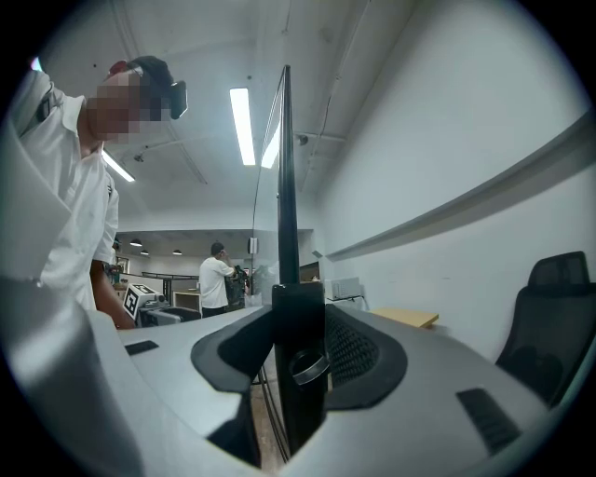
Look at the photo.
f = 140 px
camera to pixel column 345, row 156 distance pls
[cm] 205.2 cm
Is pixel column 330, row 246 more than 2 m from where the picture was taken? yes
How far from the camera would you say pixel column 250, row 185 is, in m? 3.364 m
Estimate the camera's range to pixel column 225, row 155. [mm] 2350 mm
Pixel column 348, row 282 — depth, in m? 1.816 m
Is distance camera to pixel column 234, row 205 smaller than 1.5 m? no
